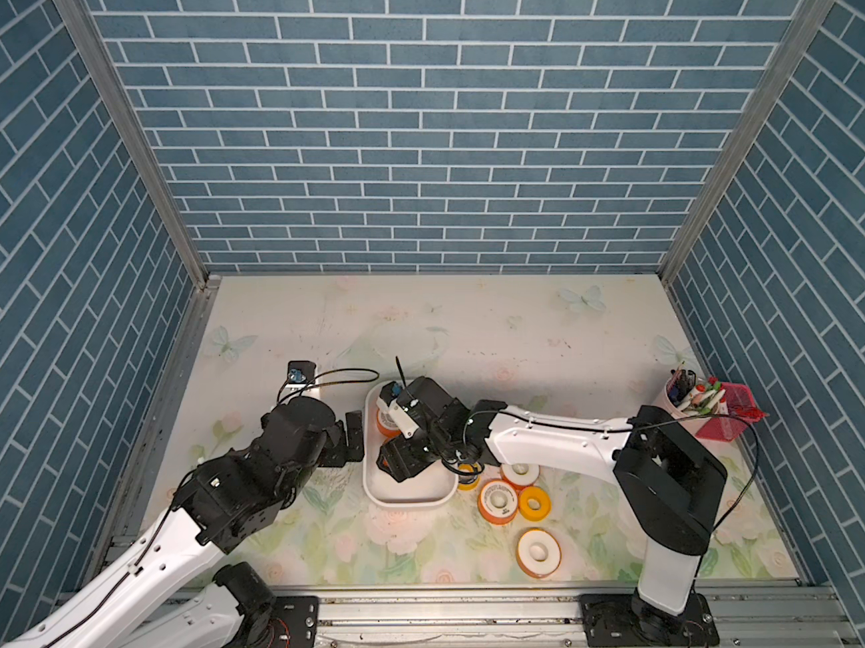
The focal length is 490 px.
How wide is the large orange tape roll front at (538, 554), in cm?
7.4
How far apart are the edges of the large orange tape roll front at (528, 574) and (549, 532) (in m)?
0.076
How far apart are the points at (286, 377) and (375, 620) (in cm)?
43.8
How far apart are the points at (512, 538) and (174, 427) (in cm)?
67.3
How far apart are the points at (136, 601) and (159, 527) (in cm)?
6.1
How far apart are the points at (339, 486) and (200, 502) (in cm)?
43.2
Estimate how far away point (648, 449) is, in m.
0.531
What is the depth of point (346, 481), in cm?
89.8
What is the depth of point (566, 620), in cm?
76.8
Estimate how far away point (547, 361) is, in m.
1.094
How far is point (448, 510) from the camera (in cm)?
86.8
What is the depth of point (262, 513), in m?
0.504
